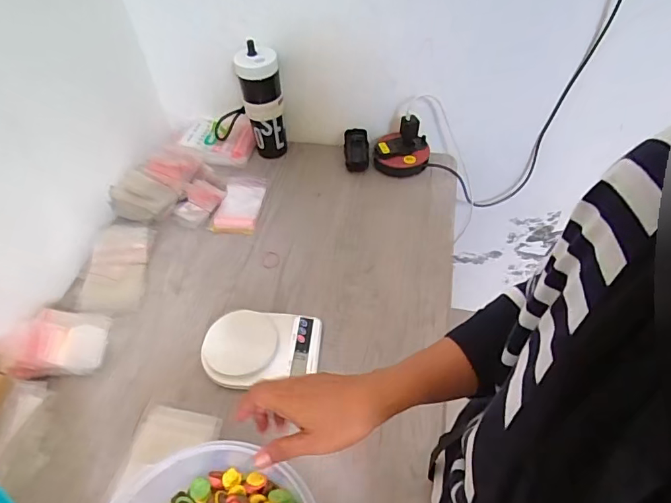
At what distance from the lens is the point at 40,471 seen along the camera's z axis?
25.34 inches

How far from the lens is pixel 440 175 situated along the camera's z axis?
1.011m

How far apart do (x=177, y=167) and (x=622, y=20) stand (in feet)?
2.855

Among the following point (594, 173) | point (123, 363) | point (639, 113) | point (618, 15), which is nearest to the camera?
point (123, 363)

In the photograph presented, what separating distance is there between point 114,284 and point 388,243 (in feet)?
1.642

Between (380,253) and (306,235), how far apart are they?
0.146 metres

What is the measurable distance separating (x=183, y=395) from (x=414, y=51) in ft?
2.477

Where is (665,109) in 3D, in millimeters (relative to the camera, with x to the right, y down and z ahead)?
(688, -297, 980)

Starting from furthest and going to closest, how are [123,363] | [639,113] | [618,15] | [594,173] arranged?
[594,173], [639,113], [618,15], [123,363]

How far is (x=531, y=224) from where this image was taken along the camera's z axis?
1.208 meters

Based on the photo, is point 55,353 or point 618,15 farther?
point 618,15

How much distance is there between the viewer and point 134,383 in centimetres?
72.5

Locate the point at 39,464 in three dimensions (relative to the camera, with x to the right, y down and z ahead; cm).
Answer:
(-40.8, 29.3, 64.7)

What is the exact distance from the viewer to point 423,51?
3.011 ft

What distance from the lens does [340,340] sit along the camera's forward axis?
75.6cm

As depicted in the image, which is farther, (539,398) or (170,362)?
(170,362)

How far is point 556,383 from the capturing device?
25.8 centimetres

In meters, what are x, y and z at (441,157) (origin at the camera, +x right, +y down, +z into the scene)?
(0.239, -0.212, 1.061)

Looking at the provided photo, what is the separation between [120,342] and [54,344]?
94mm

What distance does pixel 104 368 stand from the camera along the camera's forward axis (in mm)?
745

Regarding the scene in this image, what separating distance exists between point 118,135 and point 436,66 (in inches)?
27.28

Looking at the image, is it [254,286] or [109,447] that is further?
[254,286]

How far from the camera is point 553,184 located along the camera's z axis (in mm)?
1088
